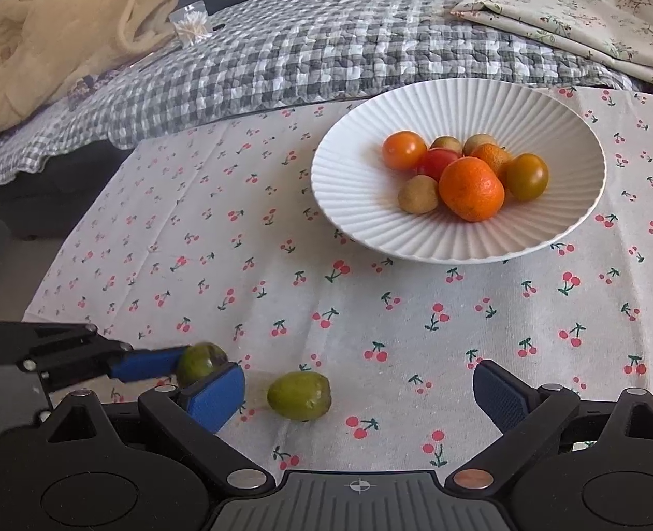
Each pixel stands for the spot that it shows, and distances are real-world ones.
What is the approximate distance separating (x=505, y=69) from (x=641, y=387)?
1.073ft

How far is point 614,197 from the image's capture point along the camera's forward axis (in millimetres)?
232

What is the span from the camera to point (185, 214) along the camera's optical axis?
373 mm

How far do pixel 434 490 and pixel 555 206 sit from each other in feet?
0.707

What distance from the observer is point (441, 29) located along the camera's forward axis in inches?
14.73

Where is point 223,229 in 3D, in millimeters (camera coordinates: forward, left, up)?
(340, 93, 33)

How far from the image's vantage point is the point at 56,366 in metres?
0.162

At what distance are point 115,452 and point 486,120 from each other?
33.4 centimetres

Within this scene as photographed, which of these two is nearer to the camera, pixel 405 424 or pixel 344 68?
pixel 405 424

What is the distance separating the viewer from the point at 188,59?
0.519 metres

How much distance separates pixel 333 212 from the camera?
0.814ft

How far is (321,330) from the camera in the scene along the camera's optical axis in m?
0.243

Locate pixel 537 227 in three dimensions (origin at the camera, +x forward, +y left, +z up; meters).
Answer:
(0.203, -0.124, 0.023)

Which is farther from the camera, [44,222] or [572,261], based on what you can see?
[44,222]

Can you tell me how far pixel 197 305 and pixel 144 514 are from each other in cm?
25.9

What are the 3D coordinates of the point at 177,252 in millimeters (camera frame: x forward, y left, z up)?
(342, 139, 13)

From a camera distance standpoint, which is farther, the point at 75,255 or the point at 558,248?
the point at 75,255

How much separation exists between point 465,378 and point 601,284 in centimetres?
11.0

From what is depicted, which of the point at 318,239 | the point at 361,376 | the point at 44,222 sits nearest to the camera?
the point at 361,376

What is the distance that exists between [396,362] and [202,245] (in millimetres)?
208

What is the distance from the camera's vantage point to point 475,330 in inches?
8.31

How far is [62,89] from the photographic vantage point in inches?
35.28

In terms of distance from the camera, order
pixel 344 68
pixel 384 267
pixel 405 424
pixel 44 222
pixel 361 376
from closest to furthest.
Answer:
pixel 405 424 < pixel 361 376 < pixel 384 267 < pixel 344 68 < pixel 44 222
